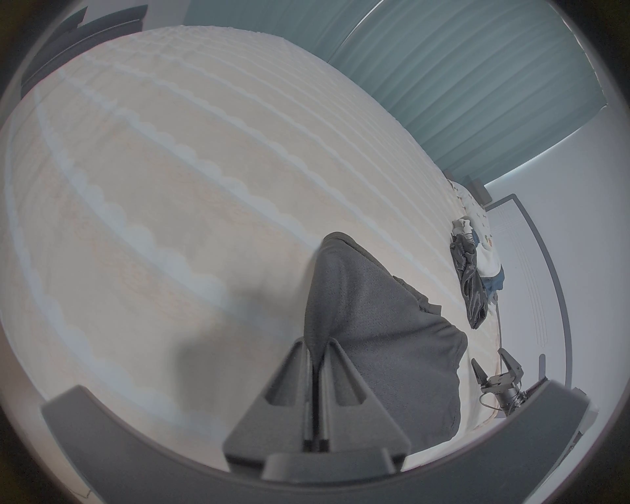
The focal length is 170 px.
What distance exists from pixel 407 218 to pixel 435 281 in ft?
0.414

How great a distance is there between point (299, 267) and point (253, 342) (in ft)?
0.208

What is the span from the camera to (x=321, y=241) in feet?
0.503

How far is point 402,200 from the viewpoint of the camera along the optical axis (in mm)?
299

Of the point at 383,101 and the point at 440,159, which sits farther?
the point at 440,159

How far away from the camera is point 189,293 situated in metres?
0.086

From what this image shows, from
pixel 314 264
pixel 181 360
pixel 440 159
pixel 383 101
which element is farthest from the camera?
pixel 440 159

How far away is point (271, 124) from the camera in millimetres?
177

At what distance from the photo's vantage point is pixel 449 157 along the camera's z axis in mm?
1143

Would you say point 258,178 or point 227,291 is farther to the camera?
point 258,178

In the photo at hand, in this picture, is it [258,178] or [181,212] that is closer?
[181,212]

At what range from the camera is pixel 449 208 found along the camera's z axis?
58.6 centimetres

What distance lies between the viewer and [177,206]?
9.6 centimetres

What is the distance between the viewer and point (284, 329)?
10.8 cm

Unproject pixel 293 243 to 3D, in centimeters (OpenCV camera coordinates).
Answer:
(-1.7, -0.7, 13.7)

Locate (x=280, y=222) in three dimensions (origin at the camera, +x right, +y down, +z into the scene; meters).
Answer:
(-0.028, -0.024, 0.137)

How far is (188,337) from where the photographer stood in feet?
0.250

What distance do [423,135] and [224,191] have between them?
1.639 metres

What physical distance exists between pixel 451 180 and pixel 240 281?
5.016 ft

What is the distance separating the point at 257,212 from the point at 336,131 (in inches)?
9.41

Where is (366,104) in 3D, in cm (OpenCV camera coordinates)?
(20.9, -59.8, 53.9)

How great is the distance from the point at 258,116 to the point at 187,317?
22.5 cm

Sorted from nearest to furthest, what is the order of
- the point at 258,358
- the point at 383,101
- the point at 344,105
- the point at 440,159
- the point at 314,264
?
the point at 258,358 < the point at 314,264 < the point at 344,105 < the point at 383,101 < the point at 440,159
